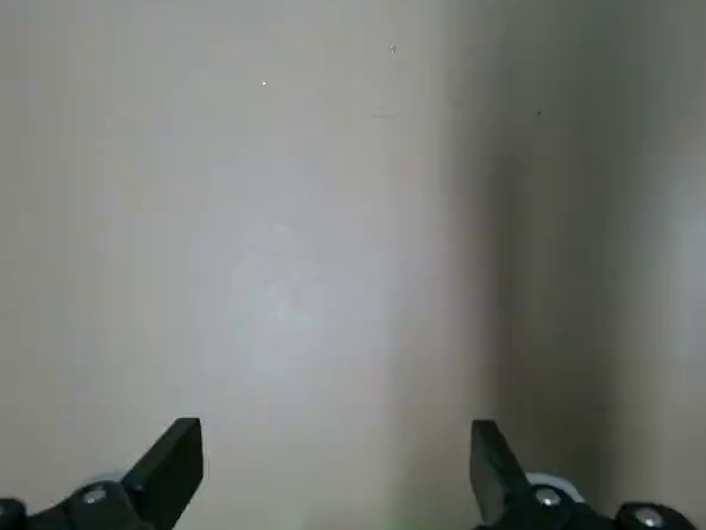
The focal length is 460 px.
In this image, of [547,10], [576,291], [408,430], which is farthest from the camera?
[408,430]

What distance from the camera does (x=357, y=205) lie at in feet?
1.905

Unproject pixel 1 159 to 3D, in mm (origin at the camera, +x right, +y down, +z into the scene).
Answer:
(-446, -134, 596)

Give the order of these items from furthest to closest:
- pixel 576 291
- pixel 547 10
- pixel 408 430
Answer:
pixel 408 430
pixel 576 291
pixel 547 10

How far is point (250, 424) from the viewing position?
63.3 centimetres

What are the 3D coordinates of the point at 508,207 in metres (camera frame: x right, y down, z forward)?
(0.194, -0.071, 0.571)

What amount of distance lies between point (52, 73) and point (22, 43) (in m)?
0.047

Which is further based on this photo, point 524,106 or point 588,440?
point 588,440

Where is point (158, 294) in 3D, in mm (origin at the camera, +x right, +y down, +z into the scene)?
(-256, 39, 613)

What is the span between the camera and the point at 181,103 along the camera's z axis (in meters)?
0.572

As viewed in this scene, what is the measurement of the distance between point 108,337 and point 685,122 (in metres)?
0.778

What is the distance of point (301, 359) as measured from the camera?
2.017ft

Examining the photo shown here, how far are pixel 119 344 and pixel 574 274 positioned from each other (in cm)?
60.7

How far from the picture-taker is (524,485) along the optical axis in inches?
4.04

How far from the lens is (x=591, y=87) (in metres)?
0.540

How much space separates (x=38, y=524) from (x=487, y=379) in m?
0.574

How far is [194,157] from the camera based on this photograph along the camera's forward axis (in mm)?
582

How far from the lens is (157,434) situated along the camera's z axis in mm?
645

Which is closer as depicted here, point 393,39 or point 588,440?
point 393,39

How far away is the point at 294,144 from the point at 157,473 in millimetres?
501

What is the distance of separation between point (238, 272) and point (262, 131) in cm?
17.9

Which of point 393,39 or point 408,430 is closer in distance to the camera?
point 393,39

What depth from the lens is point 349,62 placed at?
55.2 centimetres
